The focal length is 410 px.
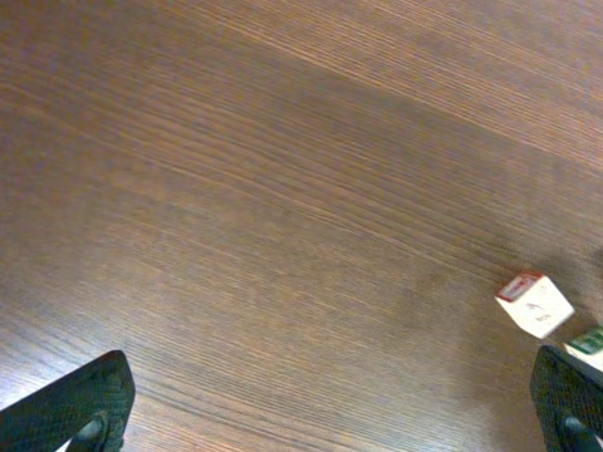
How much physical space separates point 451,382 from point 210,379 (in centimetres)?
17.6

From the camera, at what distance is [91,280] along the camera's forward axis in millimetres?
309

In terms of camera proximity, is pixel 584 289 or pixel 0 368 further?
pixel 0 368

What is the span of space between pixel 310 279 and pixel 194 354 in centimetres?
10.2

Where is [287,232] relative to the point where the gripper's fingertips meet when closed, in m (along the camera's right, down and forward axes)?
(-0.017, -0.029, 0.204)

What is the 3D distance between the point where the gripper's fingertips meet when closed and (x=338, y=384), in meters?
0.218

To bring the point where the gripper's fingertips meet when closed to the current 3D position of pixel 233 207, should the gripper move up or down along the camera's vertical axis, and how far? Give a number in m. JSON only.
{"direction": "up", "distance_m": 0.047}

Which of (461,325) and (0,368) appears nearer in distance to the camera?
(461,325)

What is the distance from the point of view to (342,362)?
0.969 ft

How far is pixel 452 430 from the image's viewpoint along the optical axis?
0.948 feet

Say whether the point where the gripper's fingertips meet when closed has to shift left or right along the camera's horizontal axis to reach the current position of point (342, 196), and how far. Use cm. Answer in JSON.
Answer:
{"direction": "right", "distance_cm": 2.3}

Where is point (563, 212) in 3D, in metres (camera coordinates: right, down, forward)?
(0.192, -0.010, 0.283)

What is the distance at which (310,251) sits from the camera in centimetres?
29.7

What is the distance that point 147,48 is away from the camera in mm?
306

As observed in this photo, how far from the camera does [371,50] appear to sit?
293mm

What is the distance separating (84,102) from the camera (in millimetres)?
310

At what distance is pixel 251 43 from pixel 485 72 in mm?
172

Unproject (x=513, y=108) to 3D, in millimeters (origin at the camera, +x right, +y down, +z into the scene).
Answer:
(155, -86, 286)

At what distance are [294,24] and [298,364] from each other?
248 mm

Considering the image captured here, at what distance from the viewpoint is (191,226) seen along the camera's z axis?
0.304 metres

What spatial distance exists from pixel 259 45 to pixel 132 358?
0.246m

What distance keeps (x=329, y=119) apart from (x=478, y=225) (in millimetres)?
133

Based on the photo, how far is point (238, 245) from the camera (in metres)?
0.301

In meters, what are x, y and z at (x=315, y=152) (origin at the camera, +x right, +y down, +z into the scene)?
(0.011, -0.053, 0.297)
